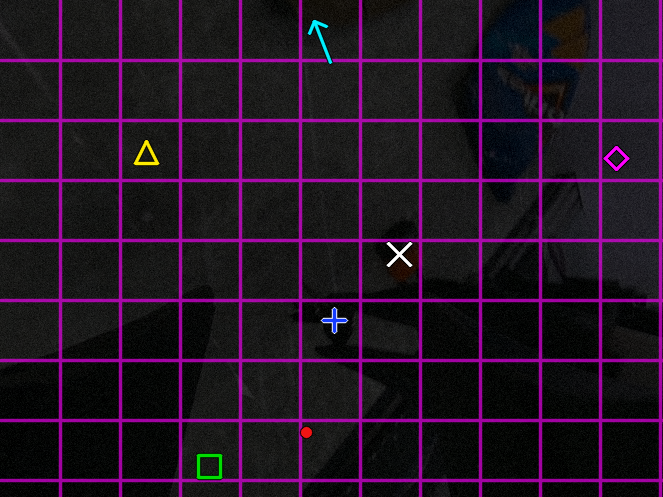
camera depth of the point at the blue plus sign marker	221mm.
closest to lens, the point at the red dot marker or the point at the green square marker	The point at the green square marker.
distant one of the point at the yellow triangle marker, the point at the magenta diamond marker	The point at the magenta diamond marker.
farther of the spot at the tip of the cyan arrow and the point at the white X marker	The point at the white X marker.
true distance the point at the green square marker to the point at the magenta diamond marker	713mm.
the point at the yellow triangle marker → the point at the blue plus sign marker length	154mm.
